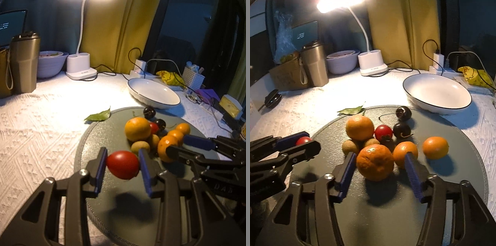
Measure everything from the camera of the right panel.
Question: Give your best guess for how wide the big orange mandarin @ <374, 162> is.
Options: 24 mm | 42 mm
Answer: 42 mm

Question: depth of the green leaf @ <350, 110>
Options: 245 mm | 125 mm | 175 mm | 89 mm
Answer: 245 mm

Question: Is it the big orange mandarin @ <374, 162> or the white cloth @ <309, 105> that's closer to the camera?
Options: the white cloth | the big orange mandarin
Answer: the big orange mandarin

